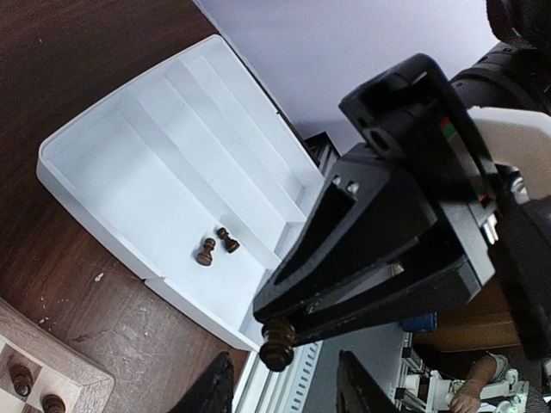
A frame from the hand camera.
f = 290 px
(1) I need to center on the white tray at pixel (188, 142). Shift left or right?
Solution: left
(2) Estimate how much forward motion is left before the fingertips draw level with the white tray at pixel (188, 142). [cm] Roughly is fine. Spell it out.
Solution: twenty-four centimetres
